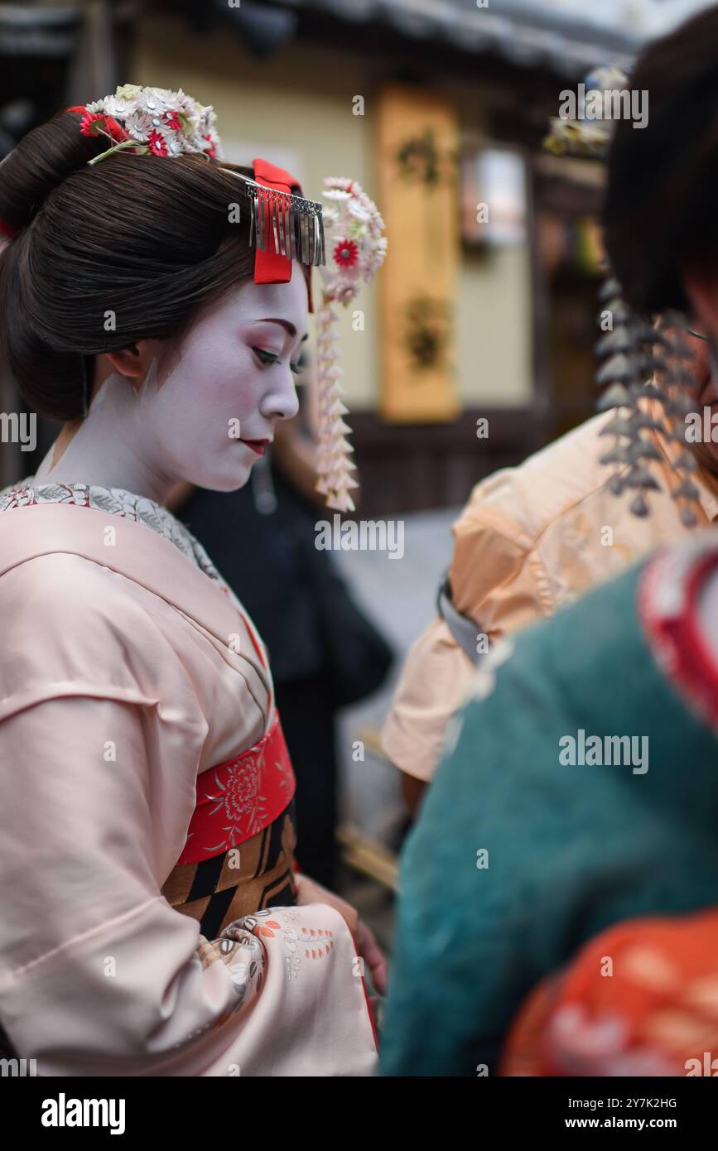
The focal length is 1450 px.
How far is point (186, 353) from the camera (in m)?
0.934
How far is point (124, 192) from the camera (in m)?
0.924
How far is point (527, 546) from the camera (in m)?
1.045
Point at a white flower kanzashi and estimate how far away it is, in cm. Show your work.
Location: (342, 289)
Edge pixels: (328, 505), (351, 180)
Size in the image = √((351 - 328)² + (505 - 180)²) = 326 px
True size ≈ 24.0 cm
Depth = focal length · true size / size in the image = 1450 · 24.0 / 326 = 106.7 cm
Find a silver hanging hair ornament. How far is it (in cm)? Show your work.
Location: (634, 339)
Edge pixels: (590, 74), (689, 526)
Size in the image = √((689 - 590)² + (526 - 74)²) = 463 px
True size ≈ 26.9 cm
Depth = focal length · true size / size in the image = 1450 · 26.9 / 463 = 84.2 cm
